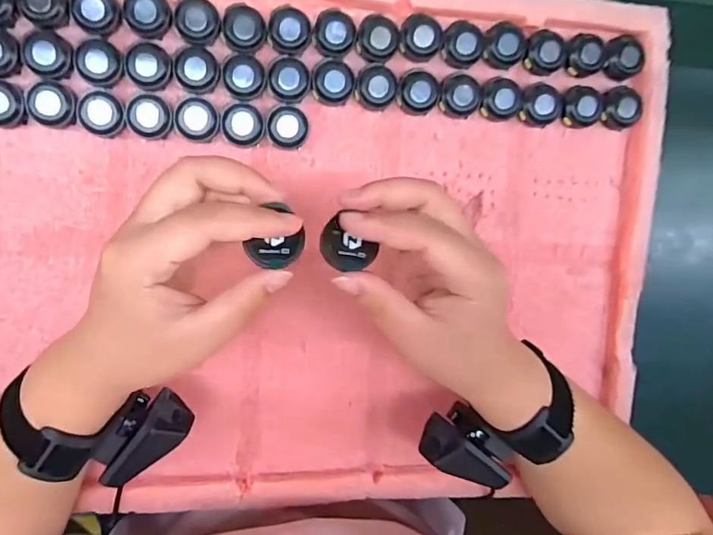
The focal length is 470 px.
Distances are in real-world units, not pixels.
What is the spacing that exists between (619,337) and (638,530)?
133 mm

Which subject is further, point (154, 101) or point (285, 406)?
point (285, 406)

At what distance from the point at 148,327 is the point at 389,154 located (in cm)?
21.0

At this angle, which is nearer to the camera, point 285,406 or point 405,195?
point 405,195

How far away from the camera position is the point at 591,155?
1.236ft

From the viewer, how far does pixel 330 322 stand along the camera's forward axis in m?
0.35

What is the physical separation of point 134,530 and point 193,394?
155 mm

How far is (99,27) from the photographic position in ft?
0.93

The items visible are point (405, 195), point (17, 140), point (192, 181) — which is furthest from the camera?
point (17, 140)

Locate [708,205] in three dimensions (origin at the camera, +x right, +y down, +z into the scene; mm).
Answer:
(296, -54, 423)

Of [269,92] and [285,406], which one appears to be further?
[285,406]

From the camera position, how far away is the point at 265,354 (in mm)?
344

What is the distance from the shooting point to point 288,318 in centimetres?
34.7

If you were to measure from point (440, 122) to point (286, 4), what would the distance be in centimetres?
13.5

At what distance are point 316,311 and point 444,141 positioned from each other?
0.16m

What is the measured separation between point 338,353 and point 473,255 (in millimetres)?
155

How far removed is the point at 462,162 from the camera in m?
0.35

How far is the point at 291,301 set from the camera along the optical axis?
34.7 centimetres

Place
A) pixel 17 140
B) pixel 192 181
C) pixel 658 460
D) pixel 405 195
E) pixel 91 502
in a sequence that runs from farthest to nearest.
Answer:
1. pixel 658 460
2. pixel 91 502
3. pixel 17 140
4. pixel 405 195
5. pixel 192 181

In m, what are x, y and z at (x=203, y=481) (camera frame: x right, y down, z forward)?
(-0.114, 0.157, 0.350)

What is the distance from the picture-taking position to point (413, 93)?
328 mm

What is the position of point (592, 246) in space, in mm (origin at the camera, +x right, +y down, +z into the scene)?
(184, -18, 386)

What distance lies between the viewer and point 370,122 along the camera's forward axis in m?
0.34
